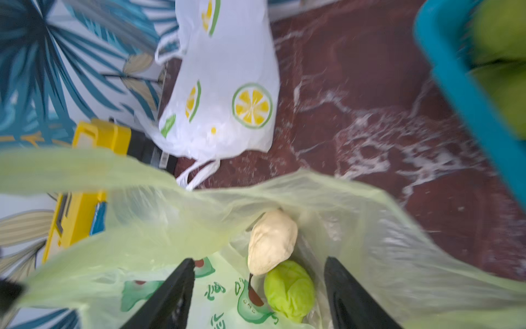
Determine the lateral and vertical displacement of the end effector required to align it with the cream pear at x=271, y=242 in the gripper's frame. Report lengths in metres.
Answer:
right by 0.016 metres, down by 0.118 metres
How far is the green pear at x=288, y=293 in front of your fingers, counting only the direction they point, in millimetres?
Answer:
around 85 millimetres
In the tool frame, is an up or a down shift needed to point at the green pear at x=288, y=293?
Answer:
down
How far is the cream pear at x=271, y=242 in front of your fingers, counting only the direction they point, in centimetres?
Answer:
around 12.0 centimetres
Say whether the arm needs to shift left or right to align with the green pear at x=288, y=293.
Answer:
right
